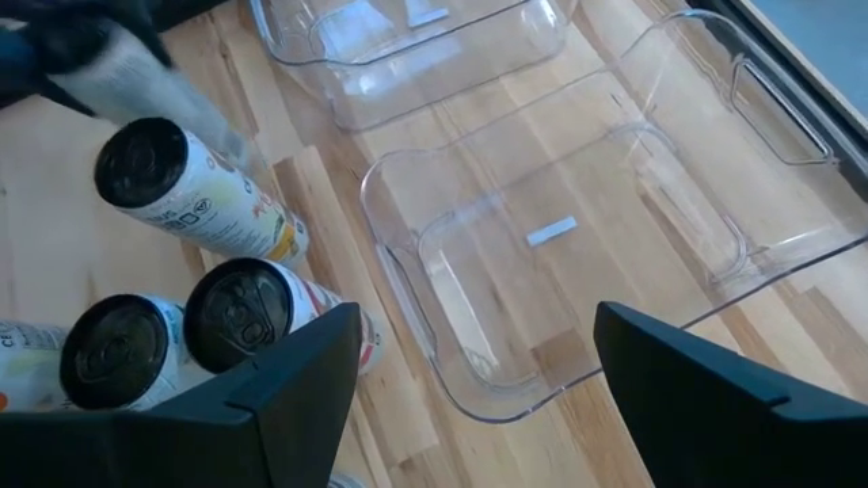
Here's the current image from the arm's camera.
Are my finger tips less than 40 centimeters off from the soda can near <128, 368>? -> Yes.
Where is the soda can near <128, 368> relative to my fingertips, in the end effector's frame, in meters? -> 0.156 left, 0.069 down, 0.072 forward
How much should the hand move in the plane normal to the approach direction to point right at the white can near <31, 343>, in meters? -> 0.235 left, 0.079 down
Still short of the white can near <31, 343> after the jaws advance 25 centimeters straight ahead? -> No.
